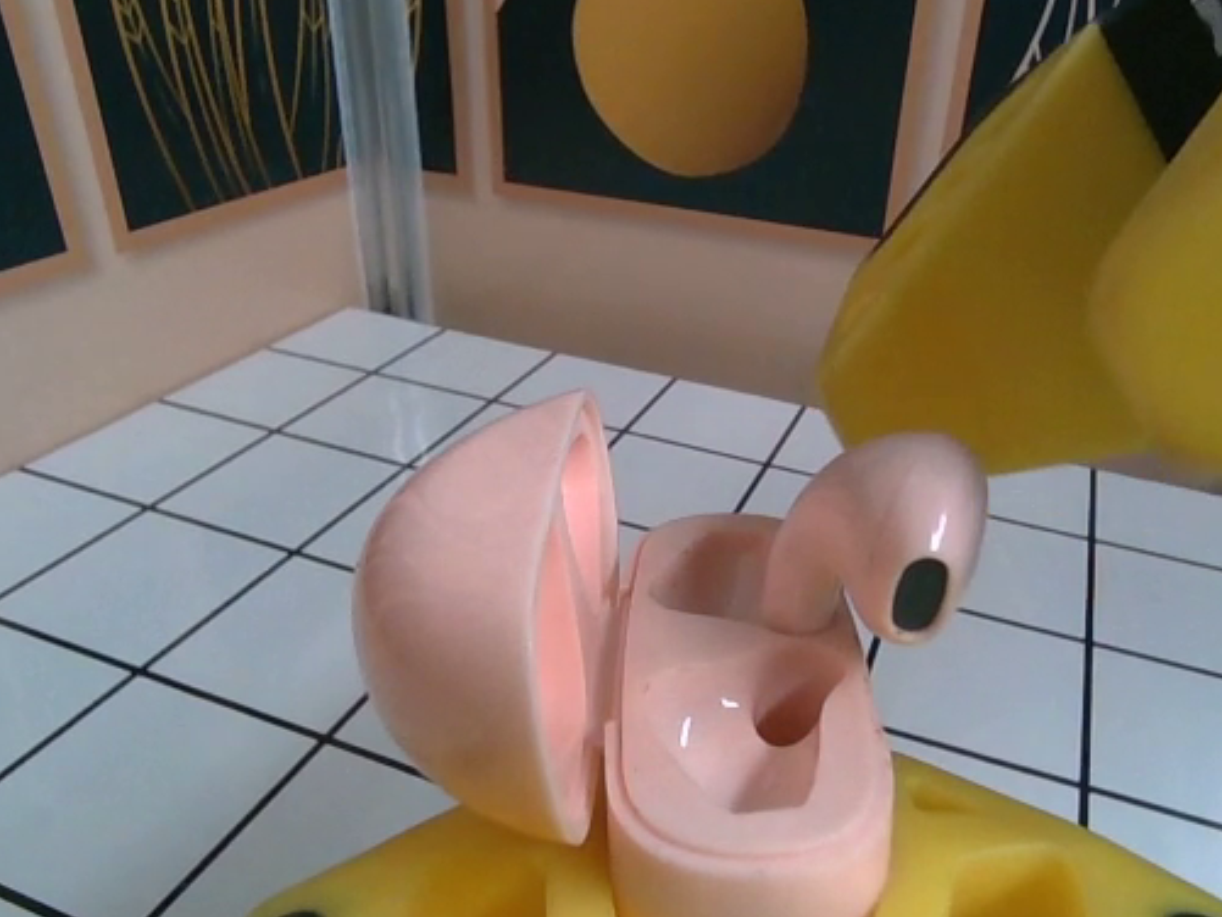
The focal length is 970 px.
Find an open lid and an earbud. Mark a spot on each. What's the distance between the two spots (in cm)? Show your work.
Open lid: at (489, 603), depth ≈ 6.1 cm
Earbud: at (879, 540), depth ≈ 7.3 cm
Gap in the image plane ≈ 2.7 cm
Depth gap = 7.3 − 6.1 = 1.2 cm
Distance = √(gap in the image plane² + depth gap²) = √(2.7² + 1.2²) = 3.0 cm
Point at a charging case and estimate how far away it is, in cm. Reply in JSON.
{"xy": [728, 842], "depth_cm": 6.1}
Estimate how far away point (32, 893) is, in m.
0.329
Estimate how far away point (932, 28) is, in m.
0.622
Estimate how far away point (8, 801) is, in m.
0.361
